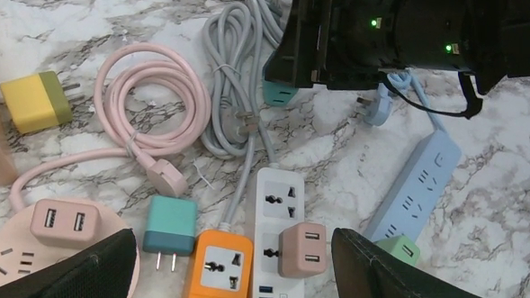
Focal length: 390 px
If a box is put right beside the green charger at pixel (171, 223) on its right-hand side in the picture, is it horizontally closer to the blue power strip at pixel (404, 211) than the green charger is? yes
Looking from the camera, where would a wedge on the green charger stop it from drifting sideways into the blue power strip, right or left? right
